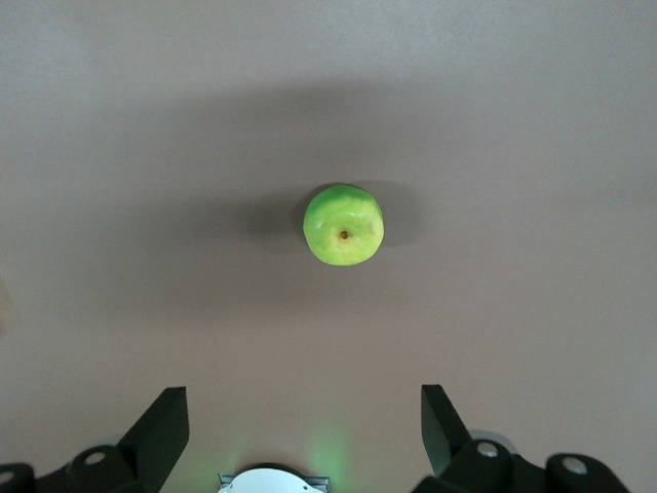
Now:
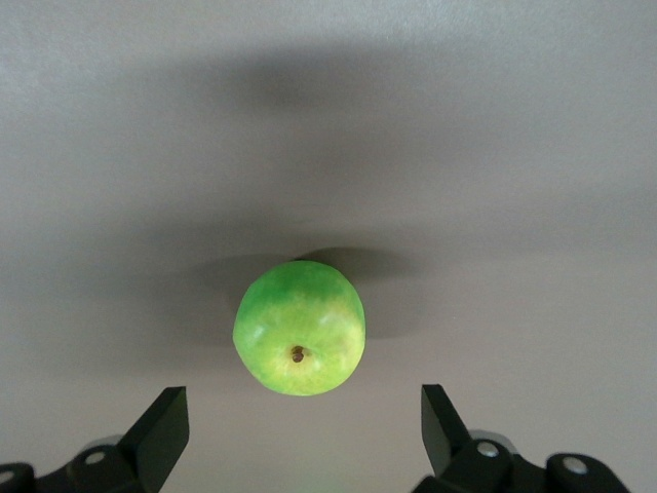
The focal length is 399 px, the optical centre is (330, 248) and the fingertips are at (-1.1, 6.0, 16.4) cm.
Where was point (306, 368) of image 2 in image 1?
[349, 243]
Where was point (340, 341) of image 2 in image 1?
[370, 226]
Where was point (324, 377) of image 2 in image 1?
[360, 249]
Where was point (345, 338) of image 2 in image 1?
[373, 224]
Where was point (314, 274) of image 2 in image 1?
[353, 189]
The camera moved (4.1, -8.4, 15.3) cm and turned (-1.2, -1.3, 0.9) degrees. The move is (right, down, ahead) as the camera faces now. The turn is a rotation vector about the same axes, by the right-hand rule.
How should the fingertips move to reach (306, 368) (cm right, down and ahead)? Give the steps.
In image 1: (349, 243)
Lens distortion: small
Corrected for the turn = (349, 243) rotated by (1.2, 1.3, -0.9) degrees = (358, 234)
Parallax in y = 234 - 368 = -134 px
Pixels from centre = 234 - 248 = -14 px
Depth = (focal length · move down - pixels from centre · move ahead) / parallax = (399 · (-8.4) - (-14) · 15.3) / (-134) = (-3351.6 - (-214.2)) / (-134) = -3137.4 / (-134) = 23.4 cm
Right of the camera = (x - centre x) · depth / focal length = (306 - 330) · 23.4 / 399 = -1.4 cm
Down from the camera = (y - centre y) · depth / focal length = (368 - 248) · 23.4 / 399 = 7.0 cm
Offset = (right, down, depth) - fingertips = (-1.4, 7.0, 23.4) - (-1.1, 6.0, 16.4) = (-0.3, 1.0, 7.0) cm
If I closed now, would that point be between the fingertips? no
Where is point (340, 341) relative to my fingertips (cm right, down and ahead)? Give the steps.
In image 1: (370, 226)
Lens distortion: small
Corrected for the turn = (370, 226) rotated by (1.2, 1.3, -0.9) degrees = (379, 217)
Parallax in y = 217 - 341 = -124 px
Pixels from centre = 217 - 248 = -31 px
Depth = (focal length · move down - pixels from centre · move ahead) / parallax = (399 · (-8.4) - (-31) · 15.3) / (-124) = (-3351.6 - (-474.3)) / (-124) = -2877.3 / (-124) = 23.2 cm
Right of the camera = (x - centre x) · depth / focal length = (340 - 330) · 23.2 / 399 = 0.6 cm
Down from the camera = (y - centre y) · depth / focal length = (341 - 248) · 23.2 / 399 = 5.4 cm
Offset = (right, down, depth) - fingertips = (0.6, 5.4, 23.2) - (-1.1, 6.0, 16.4) = (1.7, -0.6, 6.8) cm
If I closed now, would that point be between the fingertips? no
